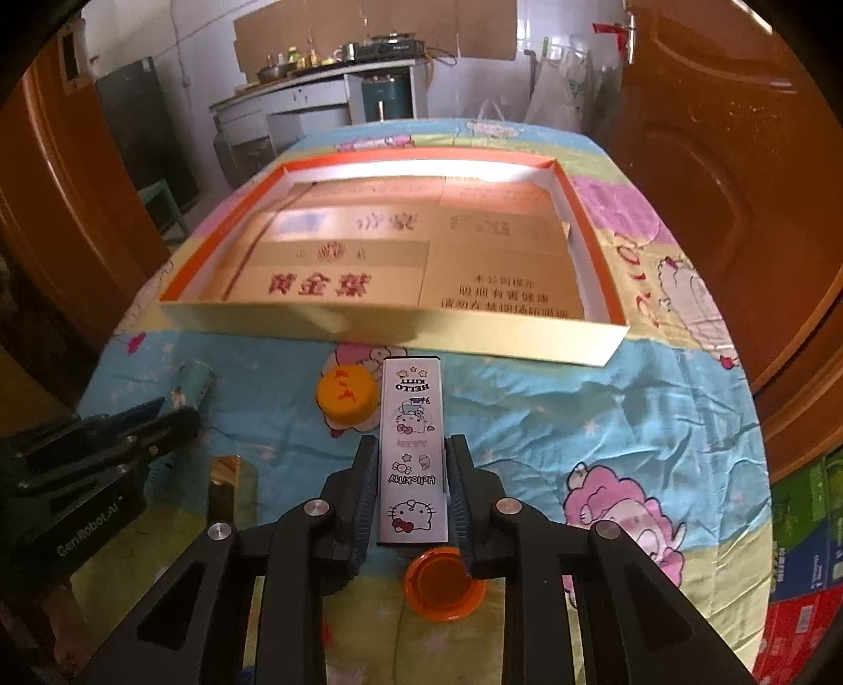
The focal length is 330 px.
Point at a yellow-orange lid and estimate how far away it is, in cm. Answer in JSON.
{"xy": [346, 391], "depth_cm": 15.2}
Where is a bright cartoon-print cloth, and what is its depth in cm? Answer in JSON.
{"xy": [651, 441], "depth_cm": 13.2}
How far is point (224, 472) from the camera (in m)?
0.13
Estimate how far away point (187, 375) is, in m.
0.16
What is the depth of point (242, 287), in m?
0.22
